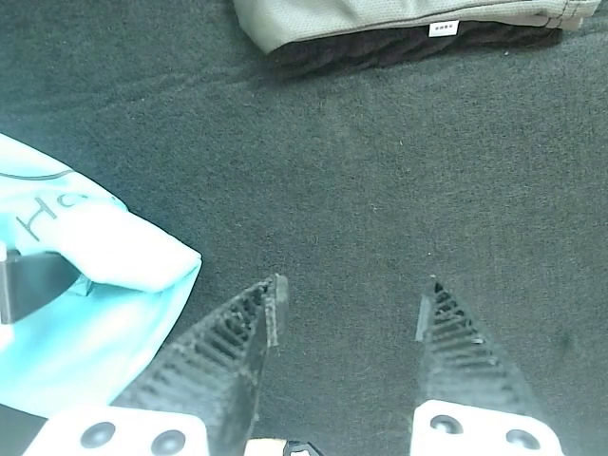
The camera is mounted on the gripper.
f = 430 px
I want to know how far the surface at [198, 174] is from the camera. Reply in plain English. Answer: Depth: 23.7 centimeters.
Determine whether the surface at [251, 241] is positioned at a distance of less than 20 centimeters from the camera. Answer yes or no. Answer: no
How far is the surface at [536, 348] from where the picture was taken? Reply in plain English. Answer: Depth: 25.0 centimeters.
Depth to the surface at [313, 75], please. Reply in plain English. Answer: Roughly 22.9 centimeters.
